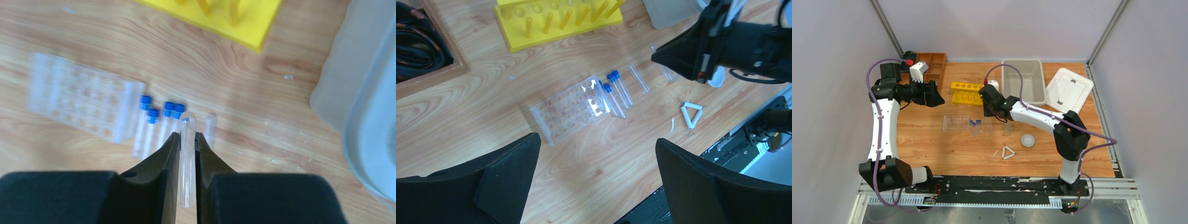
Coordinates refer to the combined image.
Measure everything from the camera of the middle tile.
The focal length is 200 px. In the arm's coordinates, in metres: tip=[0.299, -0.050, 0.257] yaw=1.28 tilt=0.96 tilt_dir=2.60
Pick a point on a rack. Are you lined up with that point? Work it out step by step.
Rack: pixel (573, 109)
Going straight down, the gripper lands at: (555, 129)
Error right in the picture ≈ 0.034 m
Error up in the picture ≈ 0.038 m
Picture right, in the arm's axes = (cos(yaw), sin(yaw)) = (cos(1.28), sin(1.28)) = (0.287, 0.958)
Picture up, in the arm's axes = (-sin(yaw), cos(yaw)) = (-0.958, 0.287)
Move = error right × picture right + error up × picture up = 0.034 × (0.287, 0.958) + 0.038 × (-0.958, 0.287) = (-0.027, 0.043) m
Target = tip + move = (0.299, -0.050) + (-0.027, 0.043) = (0.272, -0.007) m
Distance to move = √((-0.027)² + 0.043²) = 0.051 m
Lined up (within 0.02 m)? 0.051 ≥ 0.02, so no
